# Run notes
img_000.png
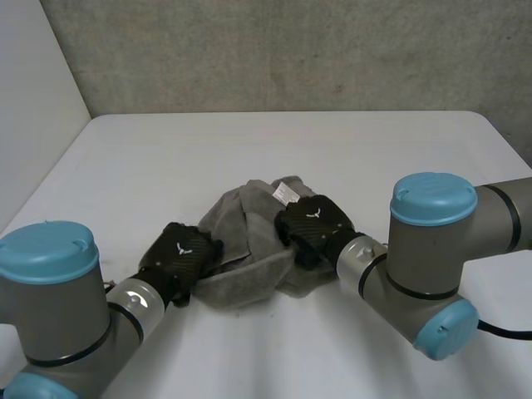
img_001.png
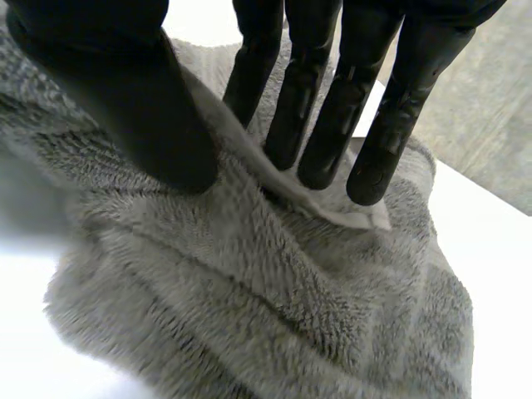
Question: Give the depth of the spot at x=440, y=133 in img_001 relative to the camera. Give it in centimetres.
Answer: Estimated at 61.7 cm.

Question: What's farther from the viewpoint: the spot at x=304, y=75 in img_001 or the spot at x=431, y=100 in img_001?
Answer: The spot at x=431, y=100 in img_001 sits farther back.

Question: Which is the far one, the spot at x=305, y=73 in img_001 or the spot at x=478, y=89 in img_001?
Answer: The spot at x=478, y=89 in img_001 is more distant.

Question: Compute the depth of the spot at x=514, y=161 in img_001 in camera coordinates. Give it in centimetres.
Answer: Looks like 53.8 cm.

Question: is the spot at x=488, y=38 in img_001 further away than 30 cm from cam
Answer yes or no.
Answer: yes

